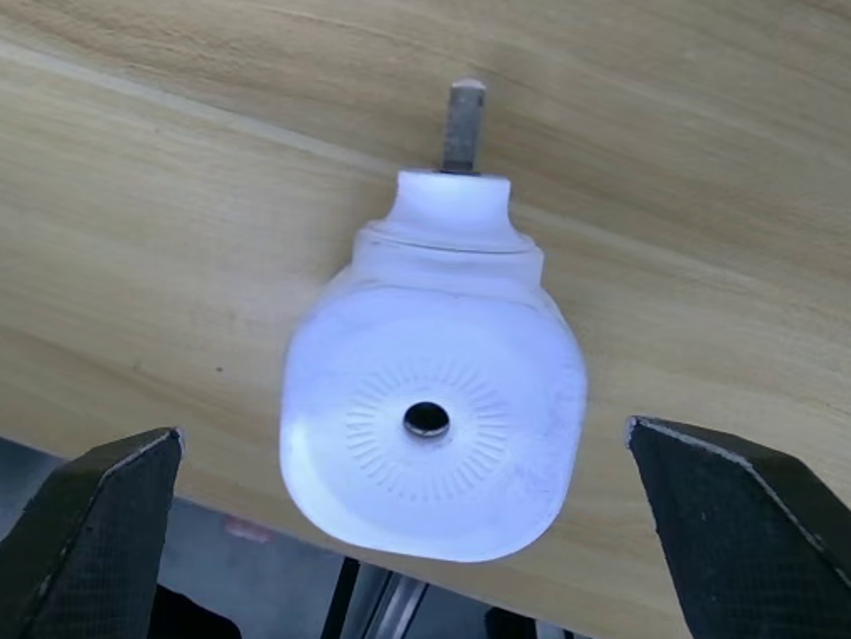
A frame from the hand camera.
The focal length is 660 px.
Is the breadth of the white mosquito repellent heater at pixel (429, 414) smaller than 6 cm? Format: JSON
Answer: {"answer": true}
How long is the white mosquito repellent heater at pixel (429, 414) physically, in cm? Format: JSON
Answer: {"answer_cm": 9.3}
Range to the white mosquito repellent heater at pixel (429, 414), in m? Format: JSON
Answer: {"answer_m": 0.116}
